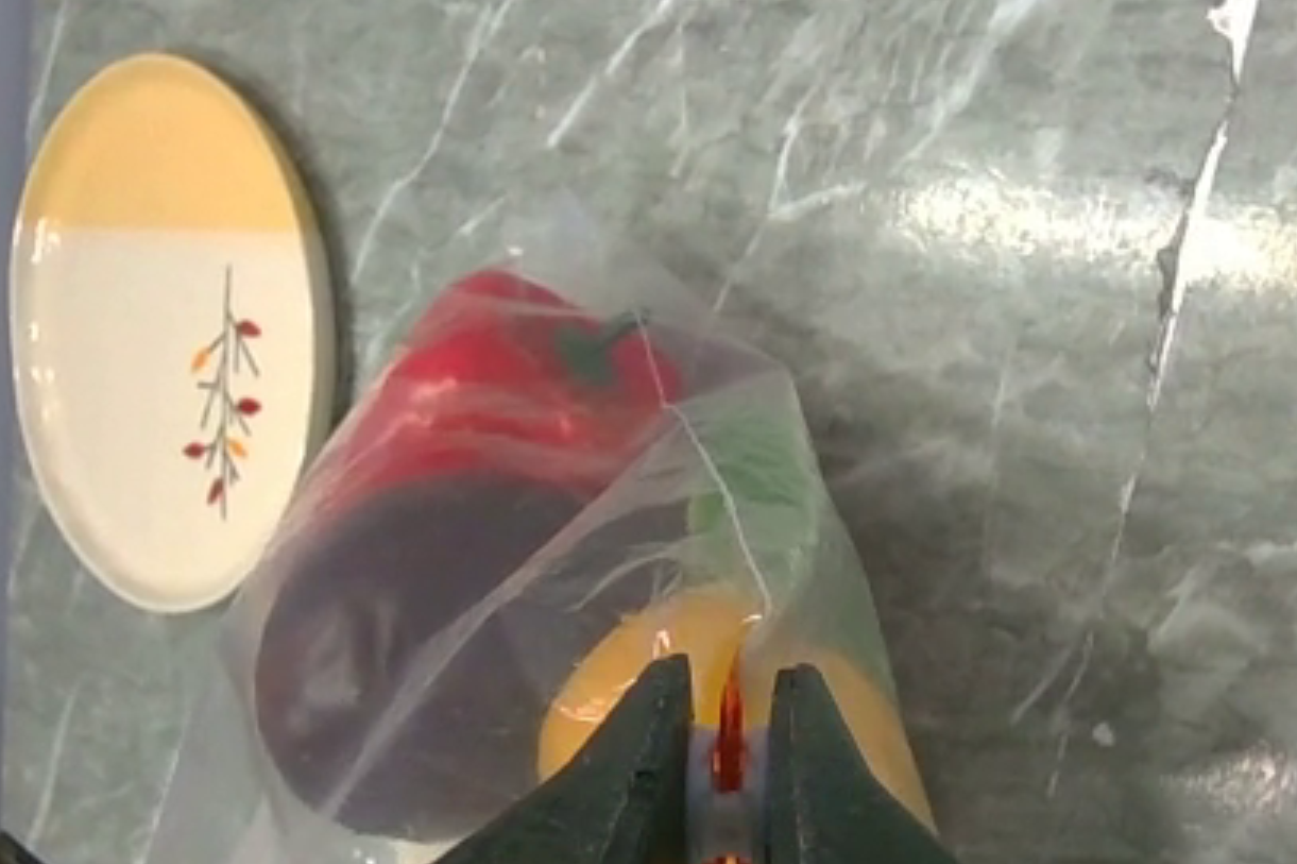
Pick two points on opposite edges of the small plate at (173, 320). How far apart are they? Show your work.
Real size ≈ 20.9 cm
Edges: (173, 55), (173, 613)
Size in the image = 613 − 55 = 558 px
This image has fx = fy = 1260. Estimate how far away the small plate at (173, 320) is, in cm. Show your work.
Distance from the camera = focal length × real size / size in the image = 1260 × 20.9 / 558 = 47.2 cm
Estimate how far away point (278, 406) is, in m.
0.442
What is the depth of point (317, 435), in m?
0.434
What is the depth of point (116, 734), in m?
0.547
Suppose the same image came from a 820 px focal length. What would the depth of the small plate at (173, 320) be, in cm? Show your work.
Distance from the camera = focal length × real size / size in the image = 820 × 20.9 / 558 = 30.7 cm
